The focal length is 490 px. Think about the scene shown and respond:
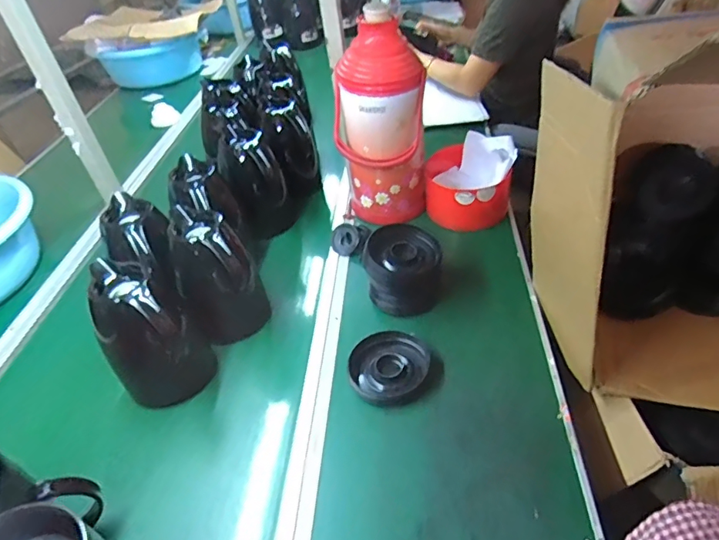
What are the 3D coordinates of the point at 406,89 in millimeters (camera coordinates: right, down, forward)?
(85, -322, 876)

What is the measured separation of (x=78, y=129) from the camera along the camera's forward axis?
1087 millimetres

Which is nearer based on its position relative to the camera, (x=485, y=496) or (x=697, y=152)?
(x=485, y=496)

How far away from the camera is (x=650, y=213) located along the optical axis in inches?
32.90

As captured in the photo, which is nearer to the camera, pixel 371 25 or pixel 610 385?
pixel 610 385

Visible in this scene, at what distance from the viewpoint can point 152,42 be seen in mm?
1680

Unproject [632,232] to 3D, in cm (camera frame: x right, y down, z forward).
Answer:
(49.0, -6.7, 84.4)

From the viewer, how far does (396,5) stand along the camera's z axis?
2.081 m

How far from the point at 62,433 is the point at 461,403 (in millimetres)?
562

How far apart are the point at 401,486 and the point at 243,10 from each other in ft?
6.843

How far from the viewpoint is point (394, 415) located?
682mm

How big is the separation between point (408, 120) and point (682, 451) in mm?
671

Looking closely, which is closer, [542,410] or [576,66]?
[542,410]

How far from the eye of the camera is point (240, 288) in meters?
0.718

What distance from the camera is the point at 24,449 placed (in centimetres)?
71.1

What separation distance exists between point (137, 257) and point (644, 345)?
31.01 inches

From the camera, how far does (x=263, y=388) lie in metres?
0.766

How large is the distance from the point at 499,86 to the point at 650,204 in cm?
73.1

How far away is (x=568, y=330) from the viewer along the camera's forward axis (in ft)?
2.330

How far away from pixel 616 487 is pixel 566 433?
0.107m

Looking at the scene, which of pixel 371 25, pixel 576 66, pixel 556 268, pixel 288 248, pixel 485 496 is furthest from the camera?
pixel 576 66

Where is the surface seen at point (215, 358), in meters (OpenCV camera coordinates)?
(-0.228, 0.141, 0.808)

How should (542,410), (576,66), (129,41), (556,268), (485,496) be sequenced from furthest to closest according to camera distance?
(576,66)
(129,41)
(556,268)
(542,410)
(485,496)
